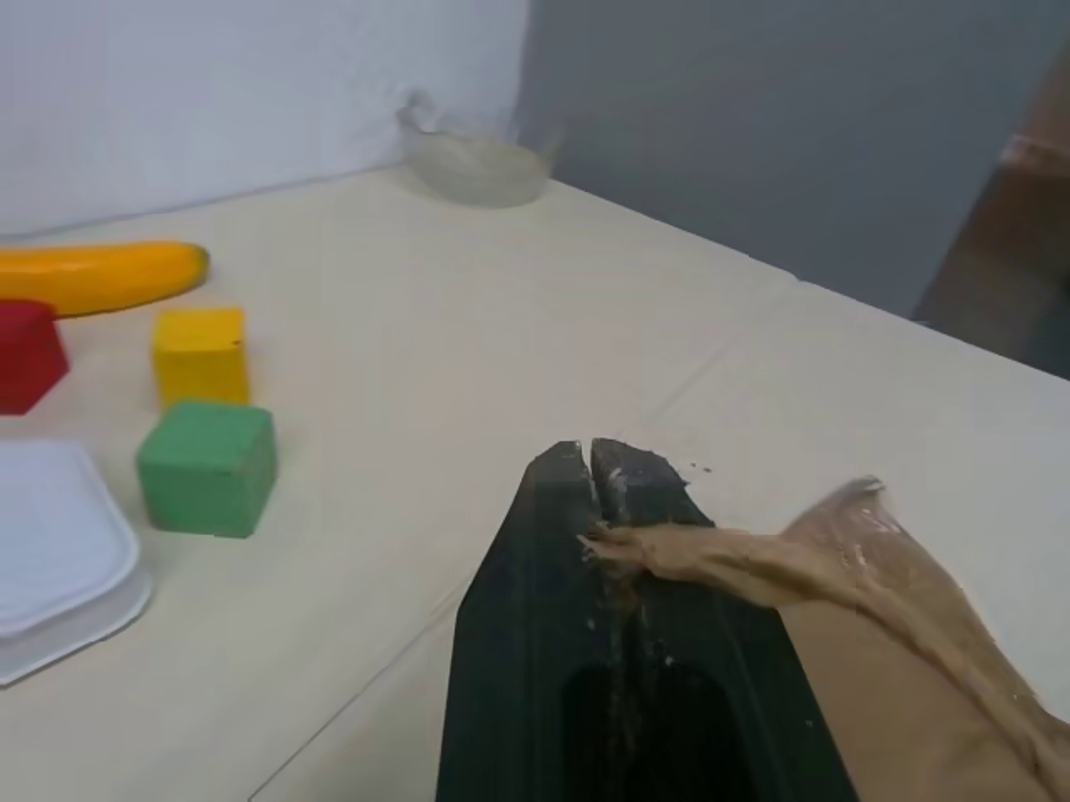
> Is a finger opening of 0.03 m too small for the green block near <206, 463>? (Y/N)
Y
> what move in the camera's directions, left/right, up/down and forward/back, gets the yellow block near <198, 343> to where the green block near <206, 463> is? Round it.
0.03 m right, then 0.05 m down, then 0.06 m back
